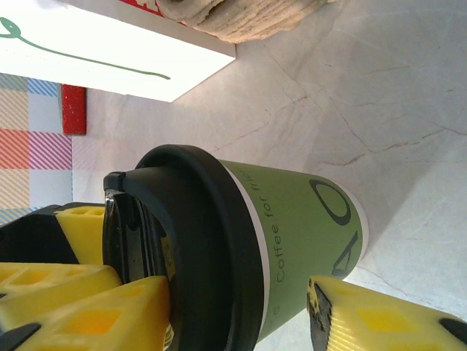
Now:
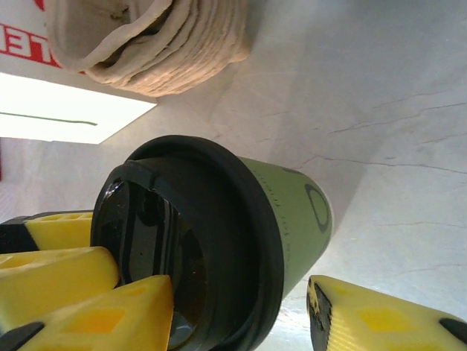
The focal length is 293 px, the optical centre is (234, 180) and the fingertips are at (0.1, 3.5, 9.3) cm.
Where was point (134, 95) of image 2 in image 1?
[209, 40]
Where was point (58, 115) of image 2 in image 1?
[131, 64]
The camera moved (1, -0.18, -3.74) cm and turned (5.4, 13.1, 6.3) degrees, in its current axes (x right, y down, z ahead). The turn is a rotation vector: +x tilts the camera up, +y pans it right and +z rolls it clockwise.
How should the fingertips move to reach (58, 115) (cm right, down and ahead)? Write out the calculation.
In image 1: (131, 64)
Lens distortion: small, but the shift is too small to rely on once the turn is undone
Estimated depth ≈ 24.0 cm
Right of the camera ≈ -14.6 cm
Down from the camera ≈ -5.3 cm
Offset = (right, down, depth) - fingertips = (-14.6, -5.3, 24.0) - (0.1, 3.5, 9.3) = (-14.7, -8.8, 14.7) cm
Would closing now pinch that exact spot? no
